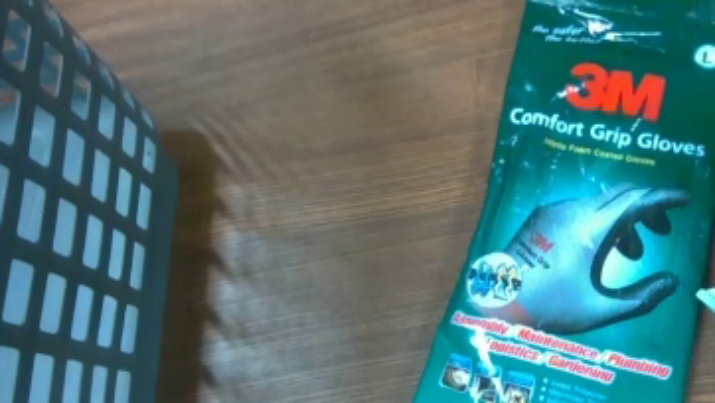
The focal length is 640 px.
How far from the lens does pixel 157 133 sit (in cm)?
43.7

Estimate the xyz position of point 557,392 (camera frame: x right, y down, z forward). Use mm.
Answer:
(103, 98, 316)

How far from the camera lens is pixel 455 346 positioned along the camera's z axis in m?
0.341

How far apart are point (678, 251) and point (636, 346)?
5.7 cm

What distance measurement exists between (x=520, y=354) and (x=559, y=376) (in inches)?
0.91

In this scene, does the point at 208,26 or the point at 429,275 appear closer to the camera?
the point at 429,275

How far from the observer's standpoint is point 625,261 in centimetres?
33.0

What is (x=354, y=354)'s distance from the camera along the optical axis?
377 mm

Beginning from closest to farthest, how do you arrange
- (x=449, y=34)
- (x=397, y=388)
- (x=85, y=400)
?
(x=85, y=400) → (x=397, y=388) → (x=449, y=34)

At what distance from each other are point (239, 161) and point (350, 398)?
0.179m

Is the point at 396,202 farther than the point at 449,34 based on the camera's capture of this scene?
No

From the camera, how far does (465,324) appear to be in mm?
343

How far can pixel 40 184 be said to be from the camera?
310 millimetres

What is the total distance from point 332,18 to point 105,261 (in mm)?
230

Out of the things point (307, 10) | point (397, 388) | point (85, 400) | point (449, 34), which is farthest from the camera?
point (307, 10)

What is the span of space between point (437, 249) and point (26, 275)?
210mm

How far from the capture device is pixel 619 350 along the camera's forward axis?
315 millimetres

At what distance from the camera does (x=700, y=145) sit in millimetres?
343

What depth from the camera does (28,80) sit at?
310 millimetres

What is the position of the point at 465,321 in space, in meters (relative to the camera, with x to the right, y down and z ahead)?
(0.059, 0.065, 0.344)

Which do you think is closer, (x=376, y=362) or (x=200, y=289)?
(x=376, y=362)

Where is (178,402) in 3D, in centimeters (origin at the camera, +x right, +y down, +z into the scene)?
(-10.7, 12.2, 40.0)

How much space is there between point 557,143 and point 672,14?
0.108 m
